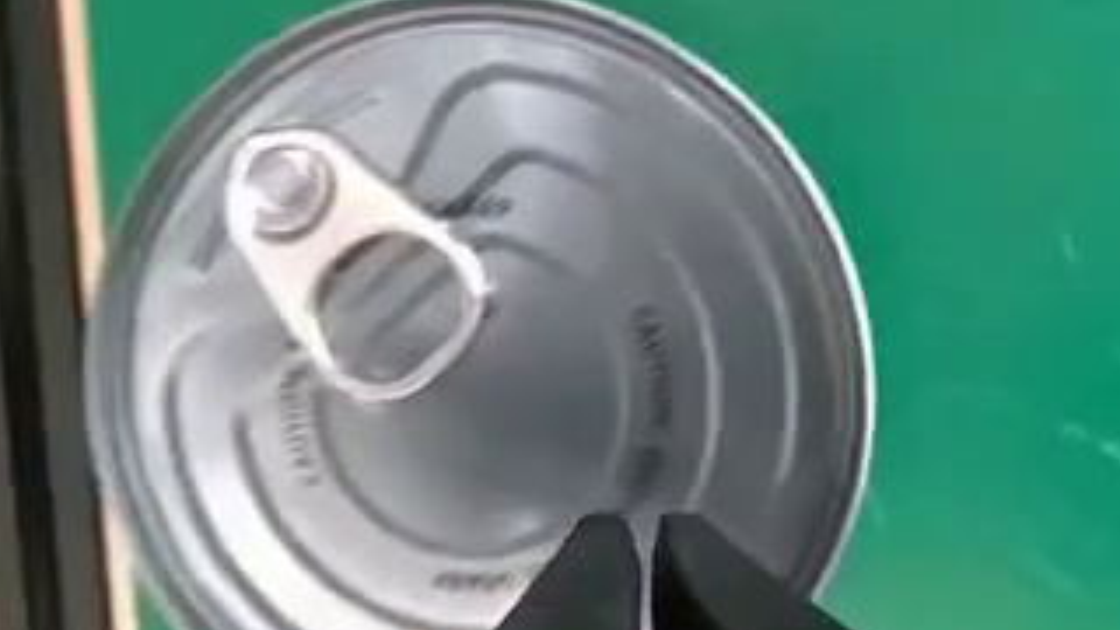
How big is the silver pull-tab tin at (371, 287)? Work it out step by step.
True size ≈ 3.4 cm
Edges: (236, 152), (449, 365)
Size in the image = √((449 − 236)² + (365 − 152)²) = 301 px
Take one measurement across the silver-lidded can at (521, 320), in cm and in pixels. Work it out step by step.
True size ≈ 9.0 cm
Edges: (102, 469), (828, 212)
Size in the image = √((828 − 102)² + (469 − 212)²) = 770 px
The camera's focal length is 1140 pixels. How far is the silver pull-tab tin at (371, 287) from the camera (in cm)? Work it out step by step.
Distance = focal length × true size / size in the image = 1140 × 3.4 / 301 = 12.9 cm
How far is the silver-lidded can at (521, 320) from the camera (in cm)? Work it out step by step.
Distance = focal length × true size / size in the image = 1140 × 9.0 / 770 = 13.3 cm
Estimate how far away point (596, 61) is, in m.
0.12
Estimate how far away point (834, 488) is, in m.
0.13
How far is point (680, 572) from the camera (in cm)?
9.0
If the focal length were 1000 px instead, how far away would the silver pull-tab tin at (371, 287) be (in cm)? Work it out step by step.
Distance = focal length × true size / size in the image = 1000 × 3.4 / 301 = 11.3 cm
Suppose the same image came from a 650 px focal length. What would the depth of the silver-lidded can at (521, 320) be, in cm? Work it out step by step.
Distance = focal length × true size / size in the image = 650 × 9.0 / 770 = 7.6 cm
